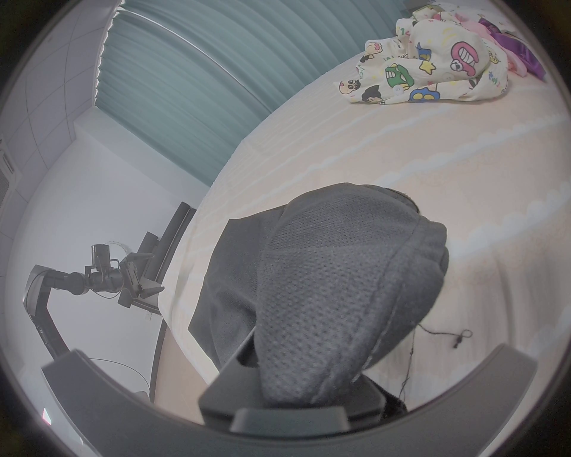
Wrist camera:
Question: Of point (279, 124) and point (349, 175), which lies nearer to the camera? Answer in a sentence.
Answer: Of point (279, 124) and point (349, 175), the shallower in depth is point (349, 175).

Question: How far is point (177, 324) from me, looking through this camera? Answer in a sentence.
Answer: From the viewpoint of this photo, point (177, 324) is 288 millimeters away.

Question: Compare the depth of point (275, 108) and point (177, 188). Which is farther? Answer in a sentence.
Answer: Of point (275, 108) and point (177, 188), the camera is farther from point (177, 188).

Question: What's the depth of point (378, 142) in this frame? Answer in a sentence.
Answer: The range from the camera to point (378, 142) is 148 millimeters.

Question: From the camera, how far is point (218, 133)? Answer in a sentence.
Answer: Point (218, 133) is at a depth of 1559 millimeters.

